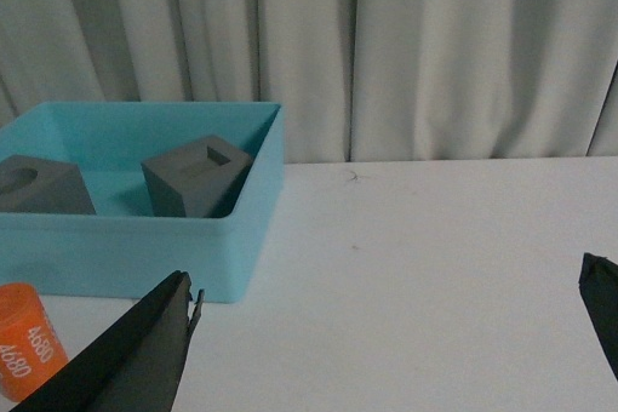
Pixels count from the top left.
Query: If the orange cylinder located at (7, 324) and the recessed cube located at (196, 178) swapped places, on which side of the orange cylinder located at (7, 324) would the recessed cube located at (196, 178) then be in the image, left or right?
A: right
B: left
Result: B
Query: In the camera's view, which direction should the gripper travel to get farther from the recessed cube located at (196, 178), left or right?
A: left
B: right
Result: B
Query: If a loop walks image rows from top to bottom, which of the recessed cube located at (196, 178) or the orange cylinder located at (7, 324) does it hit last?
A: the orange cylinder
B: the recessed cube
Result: A
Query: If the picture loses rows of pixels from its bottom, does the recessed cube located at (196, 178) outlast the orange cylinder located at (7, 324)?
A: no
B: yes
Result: B
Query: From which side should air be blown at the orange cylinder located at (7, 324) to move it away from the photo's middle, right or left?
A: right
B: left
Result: A
